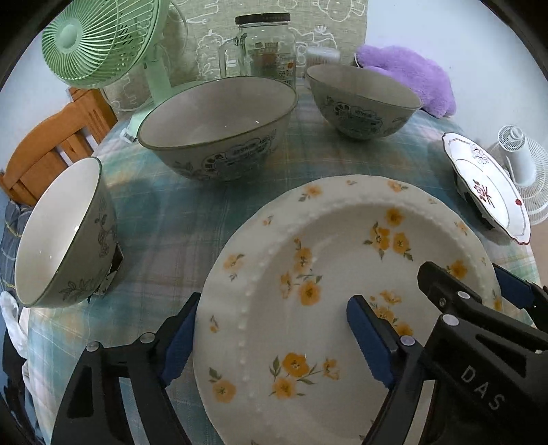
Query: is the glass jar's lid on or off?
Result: it's on
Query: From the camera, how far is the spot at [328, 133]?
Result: Estimated at 21.1 cm.
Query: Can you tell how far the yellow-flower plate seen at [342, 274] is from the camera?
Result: Roughly 12.5 cm.
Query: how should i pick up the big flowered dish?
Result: grip the rim gently, it could chip
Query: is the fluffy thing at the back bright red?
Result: no, the fluffy thing at the back is purple.
